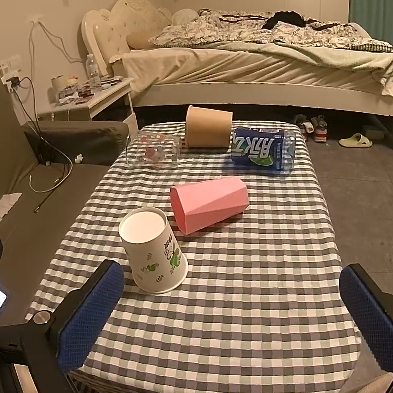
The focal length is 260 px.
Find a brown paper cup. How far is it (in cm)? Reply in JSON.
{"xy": [208, 127], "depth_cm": 48.2}
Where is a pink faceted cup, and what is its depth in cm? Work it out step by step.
Location: (210, 203)
Edge pixels: (206, 180), (214, 224)
Apparent size = sqrt((214 - 206)^2 + (224 - 180)^2) = 45 px
True size: about 5.8 cm
Depth = focal length * true size / apparent size = 260 * 5.8 / 45 = 33.5 cm
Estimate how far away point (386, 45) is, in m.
1.195
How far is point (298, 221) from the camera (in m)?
0.359
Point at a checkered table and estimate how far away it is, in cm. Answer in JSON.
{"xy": [233, 306], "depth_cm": 26.0}
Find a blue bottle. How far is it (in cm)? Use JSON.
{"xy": [262, 152], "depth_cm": 43.2}
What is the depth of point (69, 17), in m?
1.098
